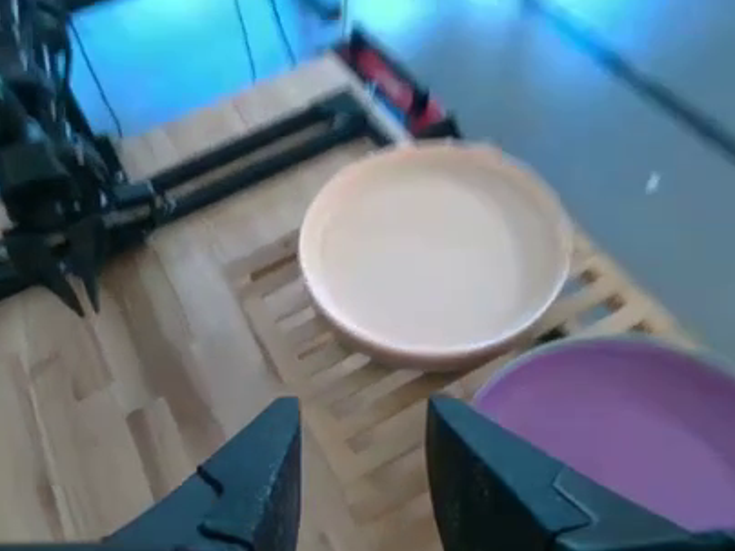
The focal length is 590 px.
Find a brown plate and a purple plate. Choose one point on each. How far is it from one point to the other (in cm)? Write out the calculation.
Brown plate: pixel (437, 235), depth ≈ 43.7 cm
Purple plate: pixel (623, 406), depth ≈ 34.3 cm
Difference in the image plane ≈ 14.4 cm
Depth difference = 43.7 - 34.3 = 9.4 cm
Distance = √(difference in the image plane² + depth difference²) = √(14.4² + 9.4²) = 17.2 cm
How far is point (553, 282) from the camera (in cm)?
38.7
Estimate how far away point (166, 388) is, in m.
0.622
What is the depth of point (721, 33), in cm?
201.8
